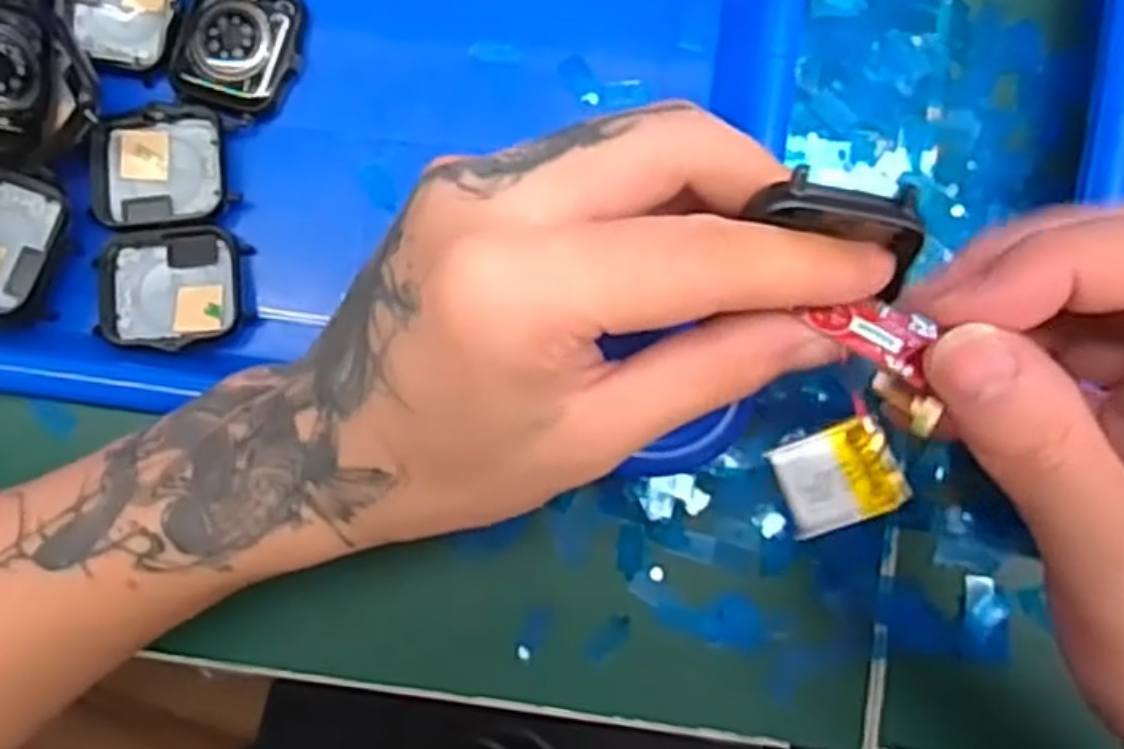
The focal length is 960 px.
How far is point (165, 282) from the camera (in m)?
0.30
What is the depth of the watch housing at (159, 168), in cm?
30.5
